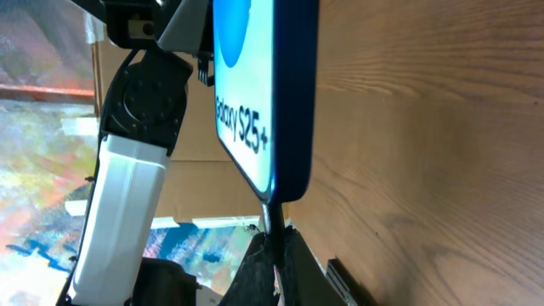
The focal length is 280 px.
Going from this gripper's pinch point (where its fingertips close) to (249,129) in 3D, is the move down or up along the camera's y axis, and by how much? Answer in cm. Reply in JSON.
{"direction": "up", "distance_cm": 4.0}

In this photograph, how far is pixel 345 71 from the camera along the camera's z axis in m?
0.626

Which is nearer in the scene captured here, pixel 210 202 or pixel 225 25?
pixel 225 25

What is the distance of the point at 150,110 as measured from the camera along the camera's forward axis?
0.718 ft

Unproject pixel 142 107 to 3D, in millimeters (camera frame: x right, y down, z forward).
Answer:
(-100, -35, 217)

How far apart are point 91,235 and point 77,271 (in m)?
0.040

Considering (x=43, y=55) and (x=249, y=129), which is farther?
(x=43, y=55)

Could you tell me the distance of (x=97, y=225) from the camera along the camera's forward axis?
0.237 m

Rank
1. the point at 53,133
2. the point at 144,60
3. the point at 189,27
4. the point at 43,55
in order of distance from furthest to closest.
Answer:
the point at 53,133
the point at 43,55
the point at 144,60
the point at 189,27

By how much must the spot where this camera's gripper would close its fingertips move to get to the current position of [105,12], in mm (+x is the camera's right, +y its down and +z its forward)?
(-84, -107, 46)

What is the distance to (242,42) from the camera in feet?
0.220

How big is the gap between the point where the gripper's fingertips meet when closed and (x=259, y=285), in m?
0.030

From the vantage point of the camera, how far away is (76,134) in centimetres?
81.6

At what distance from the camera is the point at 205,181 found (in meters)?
0.923

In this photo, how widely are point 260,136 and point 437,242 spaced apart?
1.356ft

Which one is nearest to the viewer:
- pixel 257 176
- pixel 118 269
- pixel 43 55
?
pixel 257 176

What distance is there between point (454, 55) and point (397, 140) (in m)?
0.151

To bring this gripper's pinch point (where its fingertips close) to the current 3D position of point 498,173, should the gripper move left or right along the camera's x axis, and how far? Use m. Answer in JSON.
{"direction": "right", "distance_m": 0.253}

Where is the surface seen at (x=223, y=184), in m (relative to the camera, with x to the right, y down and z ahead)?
(-0.158, 0.113, 0.941)

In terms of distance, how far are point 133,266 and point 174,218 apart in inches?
27.68

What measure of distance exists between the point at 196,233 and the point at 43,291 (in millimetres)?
526

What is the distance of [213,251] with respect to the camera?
3.300ft

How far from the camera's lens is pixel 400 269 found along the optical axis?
44.5 cm

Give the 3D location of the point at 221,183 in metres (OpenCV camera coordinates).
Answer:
(-0.164, 0.107, 0.938)

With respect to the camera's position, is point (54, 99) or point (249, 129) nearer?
point (249, 129)

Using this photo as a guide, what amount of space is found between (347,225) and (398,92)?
12.02 inches

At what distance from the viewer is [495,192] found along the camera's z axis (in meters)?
0.304
